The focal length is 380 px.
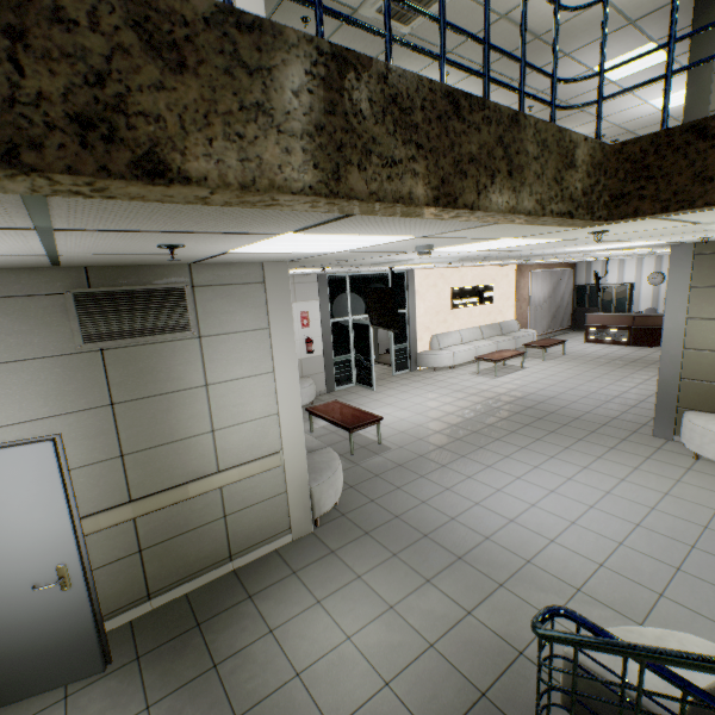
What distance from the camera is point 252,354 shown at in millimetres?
4045

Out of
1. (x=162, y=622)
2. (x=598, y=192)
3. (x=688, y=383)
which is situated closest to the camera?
(x=598, y=192)

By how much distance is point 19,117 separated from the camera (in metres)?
0.51

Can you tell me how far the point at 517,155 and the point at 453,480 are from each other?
17.3ft

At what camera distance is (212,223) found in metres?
1.52

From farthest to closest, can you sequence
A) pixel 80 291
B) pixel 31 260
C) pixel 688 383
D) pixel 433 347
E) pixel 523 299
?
pixel 523 299 > pixel 433 347 > pixel 688 383 > pixel 80 291 > pixel 31 260

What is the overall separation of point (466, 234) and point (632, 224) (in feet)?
3.87

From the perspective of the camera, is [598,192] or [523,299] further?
[523,299]

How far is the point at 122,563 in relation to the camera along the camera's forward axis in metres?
3.51

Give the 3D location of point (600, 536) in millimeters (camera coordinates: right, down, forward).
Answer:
(2762, 2048, 4400)

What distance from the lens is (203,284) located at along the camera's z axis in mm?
3663

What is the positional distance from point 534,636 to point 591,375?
30.8 feet

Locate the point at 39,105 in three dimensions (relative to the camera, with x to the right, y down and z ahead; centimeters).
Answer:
(-44, -35, 52)

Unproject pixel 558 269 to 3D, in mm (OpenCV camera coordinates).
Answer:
(9177, -4007, 17668)

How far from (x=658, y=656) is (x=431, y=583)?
7.99 ft

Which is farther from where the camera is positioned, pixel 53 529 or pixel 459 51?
pixel 459 51

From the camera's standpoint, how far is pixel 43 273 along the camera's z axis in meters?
2.93

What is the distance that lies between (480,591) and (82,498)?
377cm

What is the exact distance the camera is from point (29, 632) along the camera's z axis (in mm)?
2829

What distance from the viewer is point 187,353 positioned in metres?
3.65

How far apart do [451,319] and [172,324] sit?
1132 centimetres

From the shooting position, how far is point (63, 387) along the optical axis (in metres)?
3.09

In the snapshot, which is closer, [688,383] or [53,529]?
[53,529]
